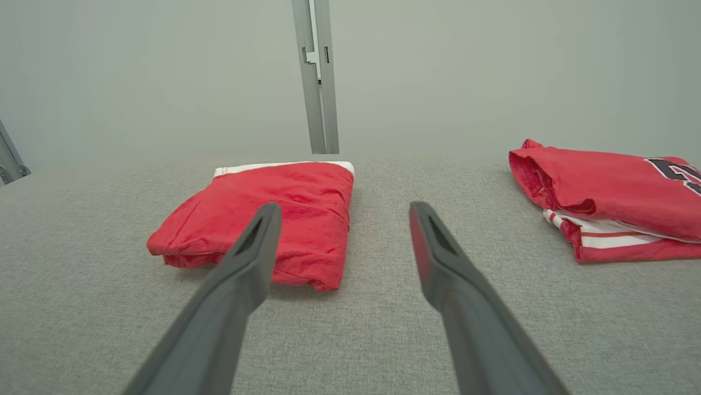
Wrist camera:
closer one? the surface at [615, 361] / the surface at [408, 153]
Reply in plain English. -> The surface at [615, 361] is closest.
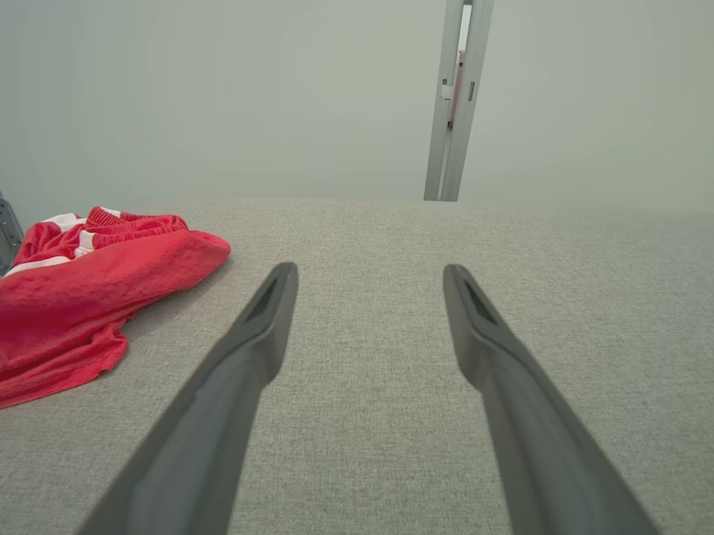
closer one? the surface at [239, 50] / the surface at [149, 366]
Reply in plain English. -> The surface at [149, 366] is closest.
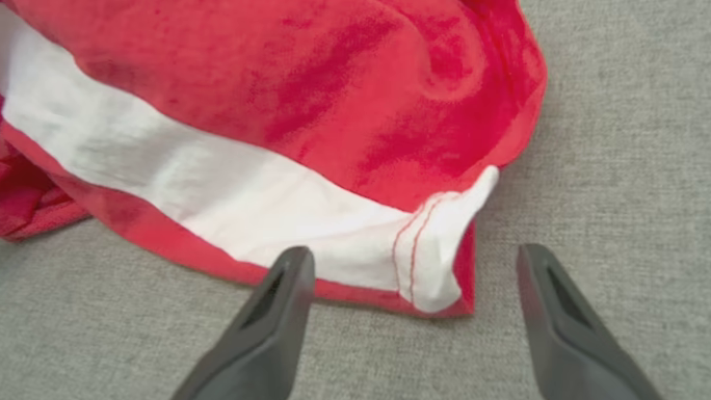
closer one? the surface at [398, 109] / the surface at [155, 193]
Reply in plain English. -> The surface at [398, 109] is closest.
